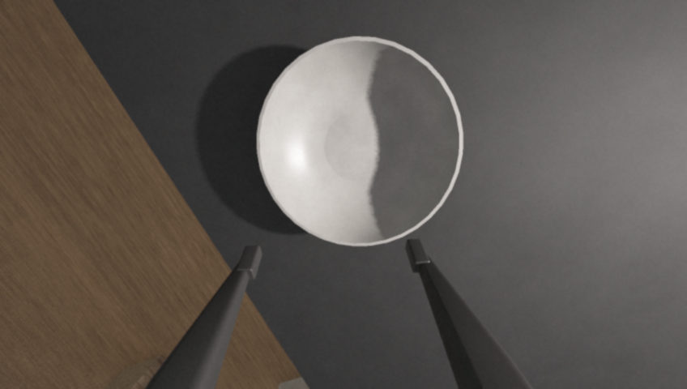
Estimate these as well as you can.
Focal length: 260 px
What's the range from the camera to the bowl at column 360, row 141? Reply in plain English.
Roughly 27.9 cm.
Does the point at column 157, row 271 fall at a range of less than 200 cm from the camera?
Yes.
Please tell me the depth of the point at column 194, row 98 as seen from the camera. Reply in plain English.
I'd say 29.5 cm.
